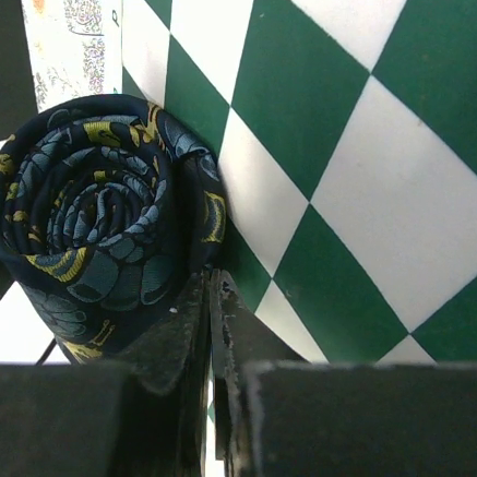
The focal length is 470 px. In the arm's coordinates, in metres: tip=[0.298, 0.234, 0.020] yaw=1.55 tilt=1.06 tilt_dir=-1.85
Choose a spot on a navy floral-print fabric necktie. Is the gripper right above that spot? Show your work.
Navy floral-print fabric necktie: at (105, 198)
Going straight down, the gripper lands at: (246, 263)
Error right in the picture ≈ -0.048 m
Error up in the picture ≈ 0.008 m
Picture right, in the arm's axes = (cos(yaw), sin(yaw)) = (cos(1.55), sin(1.55)) = (0.021, 1.000)
Picture up, in the arm's axes = (-sin(yaw), cos(yaw)) = (-1.000, 0.021)
Move = error right × picture right + error up × picture up = -0.048 × (0.021, 1.000) + 0.008 × (-1.000, 0.021) = (-0.009, -0.048) m
Target = tip + move = (0.298, 0.234) + (-0.009, -0.048) = (0.289, 0.186) m
Distance to move = √((-0.009)² + (-0.048)²) = 0.049 m
Lined up (within 0.02 m)? 0.049 ≥ 0.02, so no
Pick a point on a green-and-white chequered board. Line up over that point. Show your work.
Green-and-white chequered board: at (422, 94)
Going straight down, the gripper lands at: (246, 263)
Error right in the picture ≈ 0.047 m
Error up in the picture ≈ 0.075 m
Picture right, in the arm's axes = (cos(yaw), sin(yaw)) = (cos(1.55), sin(1.55)) = (0.021, 1.000)
Picture up, in the arm's axes = (-sin(yaw), cos(yaw)) = (-1.000, 0.021)
Move = error right × picture right + error up × picture up = 0.047 × (0.021, 1.000) + 0.075 × (-1.000, 0.021) = (-0.074, 0.049) m
Target = tip + move = (0.298, 0.234) + (-0.074, 0.049) = (0.224, 0.283) m
Distance to move = √((-0.074)² + 0.049²) = 0.089 m
Lined up before the move (within 0.02 m)? 0.089 ≥ 0.02, so no
